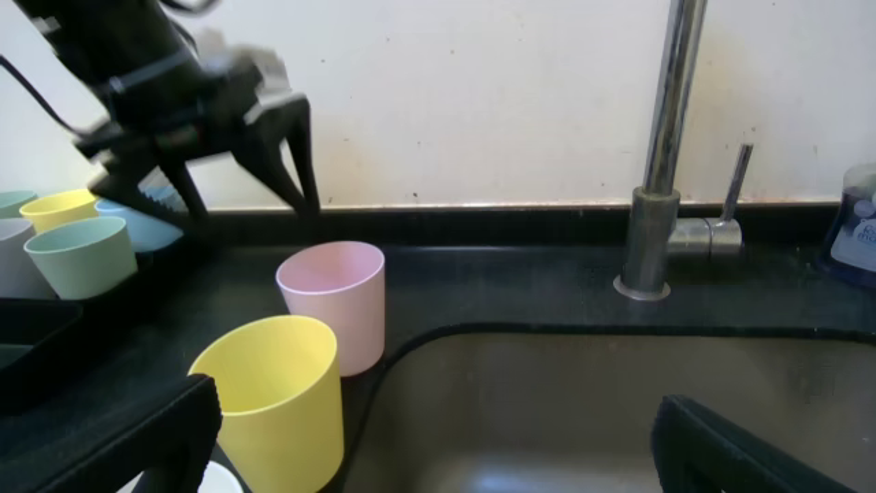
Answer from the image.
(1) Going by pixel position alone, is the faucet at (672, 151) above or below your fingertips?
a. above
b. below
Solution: a.
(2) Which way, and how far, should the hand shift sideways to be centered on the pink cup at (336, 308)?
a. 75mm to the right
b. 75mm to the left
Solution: b.
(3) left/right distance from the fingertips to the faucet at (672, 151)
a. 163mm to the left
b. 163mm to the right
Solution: b.
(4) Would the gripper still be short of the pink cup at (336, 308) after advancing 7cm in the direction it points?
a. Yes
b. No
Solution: a.
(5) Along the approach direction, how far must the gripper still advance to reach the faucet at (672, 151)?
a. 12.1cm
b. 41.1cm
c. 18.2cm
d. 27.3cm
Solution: d.
